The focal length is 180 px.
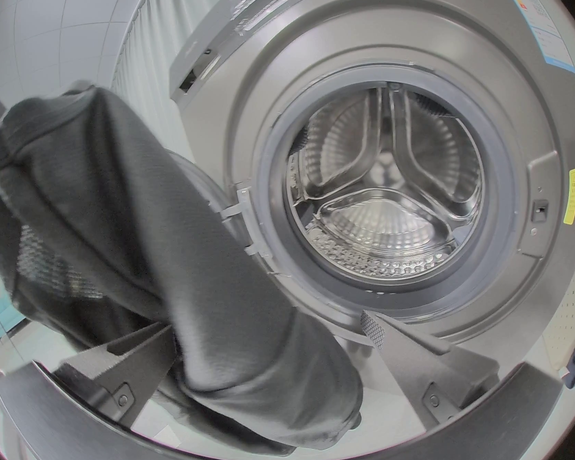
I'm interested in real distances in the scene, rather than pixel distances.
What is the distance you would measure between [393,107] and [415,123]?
0.203 feet

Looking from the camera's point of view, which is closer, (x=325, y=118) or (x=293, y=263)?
(x=293, y=263)

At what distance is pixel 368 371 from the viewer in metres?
0.312

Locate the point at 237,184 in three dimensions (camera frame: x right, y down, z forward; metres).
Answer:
(-0.087, -0.079, 0.295)

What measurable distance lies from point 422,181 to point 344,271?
293mm

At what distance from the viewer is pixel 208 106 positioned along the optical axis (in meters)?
0.234

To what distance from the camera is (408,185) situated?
0.387 m

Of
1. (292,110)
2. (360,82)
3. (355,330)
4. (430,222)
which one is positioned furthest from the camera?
(430,222)

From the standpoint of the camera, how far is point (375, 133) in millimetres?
376

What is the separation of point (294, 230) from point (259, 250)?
0.244 ft

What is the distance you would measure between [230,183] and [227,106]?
129 millimetres

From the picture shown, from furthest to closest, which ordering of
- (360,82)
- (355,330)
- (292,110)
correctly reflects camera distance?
(355,330) > (292,110) > (360,82)

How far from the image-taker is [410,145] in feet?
1.129

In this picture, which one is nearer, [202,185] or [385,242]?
[202,185]

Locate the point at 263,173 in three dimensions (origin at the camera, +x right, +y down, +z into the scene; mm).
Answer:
(-34, -81, 245)

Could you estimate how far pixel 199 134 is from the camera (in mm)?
278

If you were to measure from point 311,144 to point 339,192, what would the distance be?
0.531ft

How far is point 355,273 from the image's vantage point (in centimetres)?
32.4

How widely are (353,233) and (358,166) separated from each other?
194 millimetres

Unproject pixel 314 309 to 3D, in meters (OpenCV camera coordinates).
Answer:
(0.053, 0.151, 0.323)

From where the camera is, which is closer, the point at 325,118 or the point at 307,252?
the point at 307,252

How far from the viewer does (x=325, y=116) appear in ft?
1.418

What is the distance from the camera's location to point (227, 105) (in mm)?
217
